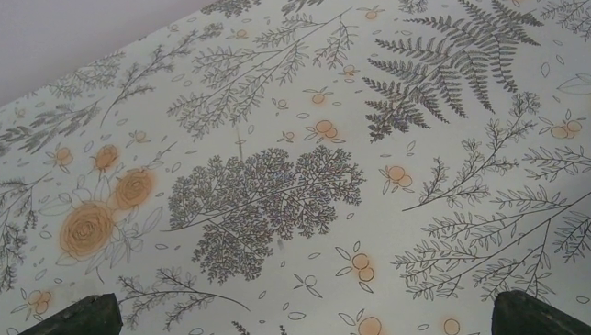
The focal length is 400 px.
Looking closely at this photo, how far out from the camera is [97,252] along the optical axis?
26.1 centimetres

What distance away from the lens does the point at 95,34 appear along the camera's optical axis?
341 mm

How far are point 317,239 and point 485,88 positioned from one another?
0.154 m

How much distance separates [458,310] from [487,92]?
146 mm

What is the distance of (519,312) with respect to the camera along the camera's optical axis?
0.082 metres

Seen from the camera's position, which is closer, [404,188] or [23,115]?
[404,188]

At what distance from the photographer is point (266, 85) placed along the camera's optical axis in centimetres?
30.2

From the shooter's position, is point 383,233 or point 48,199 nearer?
point 383,233

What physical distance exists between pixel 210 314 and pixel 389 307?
10.3cm

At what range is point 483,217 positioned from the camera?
0.231 meters

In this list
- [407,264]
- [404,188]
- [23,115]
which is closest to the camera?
[407,264]

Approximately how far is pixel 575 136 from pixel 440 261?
11.8 centimetres

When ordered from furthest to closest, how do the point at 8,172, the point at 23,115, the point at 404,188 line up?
the point at 23,115, the point at 8,172, the point at 404,188

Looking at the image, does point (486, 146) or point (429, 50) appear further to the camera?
point (429, 50)

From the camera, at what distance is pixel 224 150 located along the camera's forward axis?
281mm

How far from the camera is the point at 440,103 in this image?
0.271 m

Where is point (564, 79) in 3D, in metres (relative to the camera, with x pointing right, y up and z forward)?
(0.180, 0.059, 0.263)

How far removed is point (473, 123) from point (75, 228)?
0.911 feet

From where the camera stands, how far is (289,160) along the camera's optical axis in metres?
0.269

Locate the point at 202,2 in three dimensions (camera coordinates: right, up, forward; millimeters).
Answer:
(-85, 150, 361)

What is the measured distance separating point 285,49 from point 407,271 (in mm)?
191

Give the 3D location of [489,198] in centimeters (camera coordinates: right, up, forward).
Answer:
(11.6, -1.9, 23.6)

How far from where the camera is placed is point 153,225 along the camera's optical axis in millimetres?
264
